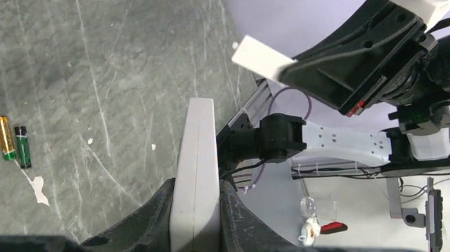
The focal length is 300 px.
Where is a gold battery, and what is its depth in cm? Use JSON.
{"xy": [3, 124], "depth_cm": 28.3}
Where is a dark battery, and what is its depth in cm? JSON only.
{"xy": [23, 149], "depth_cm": 29.6}
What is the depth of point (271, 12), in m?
0.728
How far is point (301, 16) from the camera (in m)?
0.704
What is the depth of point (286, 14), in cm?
71.7
